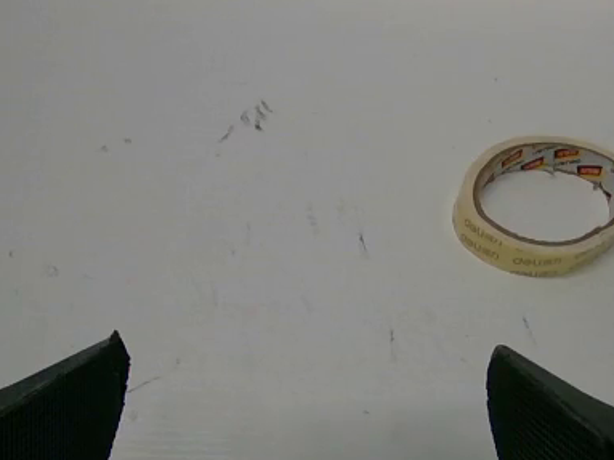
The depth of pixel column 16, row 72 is 14.6 in.
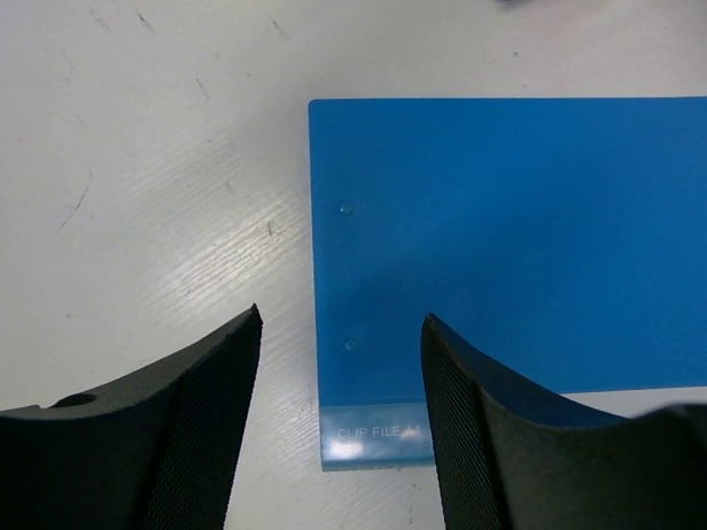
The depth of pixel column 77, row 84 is 11.4 in.
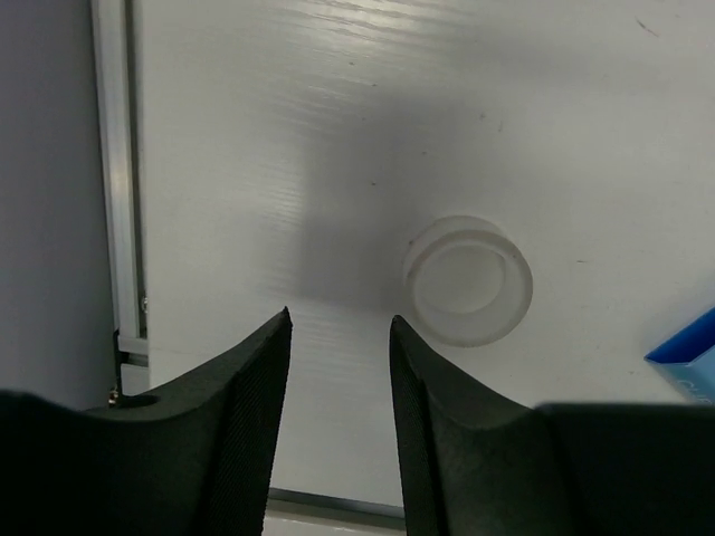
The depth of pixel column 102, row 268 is 8.4 in.
